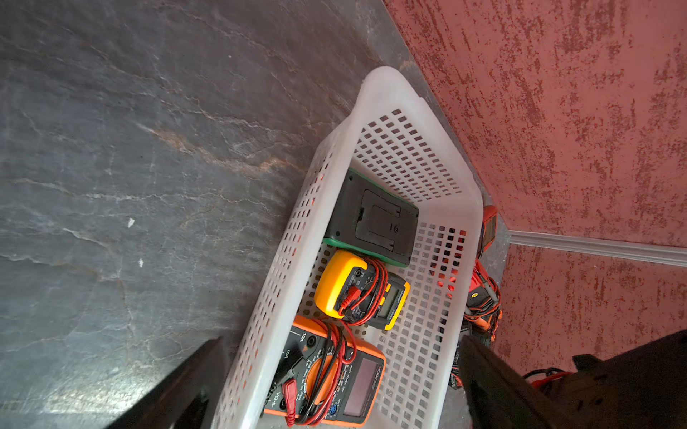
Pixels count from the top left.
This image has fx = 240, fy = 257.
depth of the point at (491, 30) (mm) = 336
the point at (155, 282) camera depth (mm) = 186
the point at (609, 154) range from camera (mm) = 428
